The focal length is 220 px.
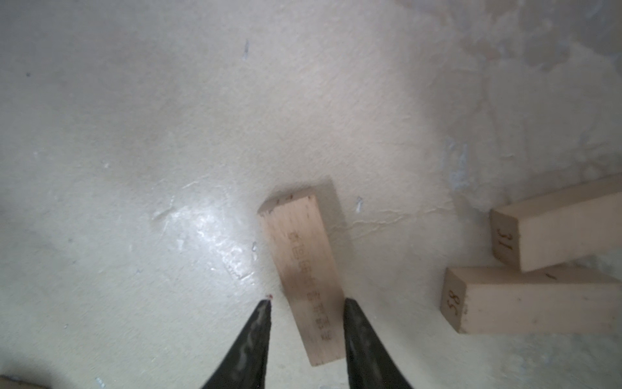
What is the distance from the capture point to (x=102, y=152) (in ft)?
0.315

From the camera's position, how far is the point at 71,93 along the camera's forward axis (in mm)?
91

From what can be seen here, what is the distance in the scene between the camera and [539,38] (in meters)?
0.091

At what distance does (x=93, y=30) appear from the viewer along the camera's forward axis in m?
0.086

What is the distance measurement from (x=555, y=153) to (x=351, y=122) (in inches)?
3.76

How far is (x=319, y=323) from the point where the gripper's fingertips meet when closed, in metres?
0.010

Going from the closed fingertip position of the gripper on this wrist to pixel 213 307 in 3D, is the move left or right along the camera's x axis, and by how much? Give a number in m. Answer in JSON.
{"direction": "left", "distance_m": 0.047}

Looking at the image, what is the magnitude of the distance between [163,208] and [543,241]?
0.550ft

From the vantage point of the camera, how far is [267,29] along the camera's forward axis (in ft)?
0.287

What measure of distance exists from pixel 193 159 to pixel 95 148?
0.042 meters

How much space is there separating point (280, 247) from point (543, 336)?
0.506 ft

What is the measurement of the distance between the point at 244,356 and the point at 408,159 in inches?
3.70

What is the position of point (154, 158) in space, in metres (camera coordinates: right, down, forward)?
(-0.067, -0.014, 0.097)

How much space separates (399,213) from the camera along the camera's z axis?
0.104 m

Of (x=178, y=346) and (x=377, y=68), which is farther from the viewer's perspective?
(x=178, y=346)

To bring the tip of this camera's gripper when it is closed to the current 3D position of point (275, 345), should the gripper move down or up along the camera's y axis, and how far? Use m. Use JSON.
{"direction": "down", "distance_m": 0.027}

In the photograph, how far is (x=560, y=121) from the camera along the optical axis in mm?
97

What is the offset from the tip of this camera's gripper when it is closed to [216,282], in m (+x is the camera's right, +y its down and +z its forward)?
(-0.044, -0.008, 0.015)

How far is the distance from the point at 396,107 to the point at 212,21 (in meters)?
0.081

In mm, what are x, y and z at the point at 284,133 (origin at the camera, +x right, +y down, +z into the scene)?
(-10, -24, 96)

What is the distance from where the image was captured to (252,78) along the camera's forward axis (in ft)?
0.299

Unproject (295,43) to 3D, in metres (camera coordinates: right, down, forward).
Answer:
(-0.005, -0.056, 0.089)

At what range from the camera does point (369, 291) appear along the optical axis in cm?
11.3
